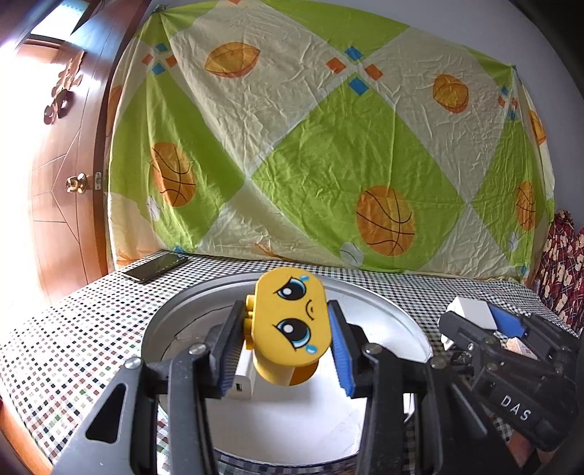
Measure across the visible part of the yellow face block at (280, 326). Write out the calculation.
Actual size ~ 3.8 cm
Endpoints: (250, 331), (328, 320)
Apparent size = sqrt((328 - 250)**2 + (331 - 320)**2) = 79 px
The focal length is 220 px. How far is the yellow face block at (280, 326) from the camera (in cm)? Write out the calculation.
Depth = focal length * actual size / apparent size = 220 * 3.8 / 79 = 10.6 cm
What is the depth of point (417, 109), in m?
0.38
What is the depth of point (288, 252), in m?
0.53
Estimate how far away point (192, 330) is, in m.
0.24
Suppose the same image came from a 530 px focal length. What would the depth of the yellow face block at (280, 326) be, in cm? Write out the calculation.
Depth = focal length * actual size / apparent size = 530 * 3.8 / 79 = 25.5 cm
